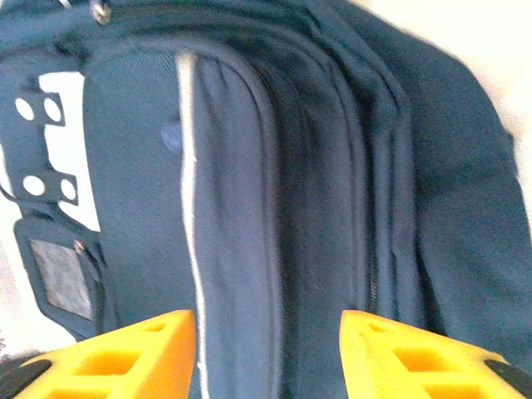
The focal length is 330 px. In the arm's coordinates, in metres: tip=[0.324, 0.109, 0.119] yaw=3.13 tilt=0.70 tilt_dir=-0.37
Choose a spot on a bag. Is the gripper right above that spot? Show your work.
Bag: at (267, 166)
Going straight down, the gripper lands at: (325, 283)
Offset right in the picture ~ -0.026 m
Offset up in the picture ~ 0.041 m
Picture right, in the arm's axes = (cos(yaw), sin(yaw)) = (cos(3.13), sin(3.13)) = (-1.000, 0.012)
Picture up, in the arm's axes = (-sin(yaw), cos(yaw)) = (-0.012, -1.000)
Move = offset right * picture right + offset up * picture up = -0.026 * (-1.000, 0.012) + 0.041 * (-0.012, -1.000) = (0.026, -0.041) m
Target = tip + move = (0.324, 0.109) + (0.026, -0.041) = (0.350, 0.068) m
Length of the move = sqrt(0.026**2 + (-0.041)**2) = 0.049 m
Lined up (within 0.02 m)? 0.049 >= 0.02, so no
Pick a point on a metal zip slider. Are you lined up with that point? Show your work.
Metal zip slider: at (102, 12)
Going straight down, the gripper lands at: (325, 283)
Offset right in the picture ~ -0.152 m
Offset up in the picture ~ 0.122 m
Picture right, in the arm's axes = (cos(yaw), sin(yaw)) = (cos(3.13), sin(3.13)) = (-1.000, 0.012)
Picture up, in the arm's axes = (-sin(yaw), cos(yaw)) = (-0.012, -1.000)
Move = offset right * picture right + offset up * picture up = -0.152 * (-1.000, 0.012) + 0.122 * (-0.012, -1.000) = (0.151, -0.124) m
Target = tip + move = (0.324, 0.109) + (0.151, -0.124) = (0.475, -0.015) m
Length of the move = sqrt(0.151**2 + (-0.124)**2) = 0.195 m
Lined up (within 0.02 m)? 0.195 >= 0.02, so no
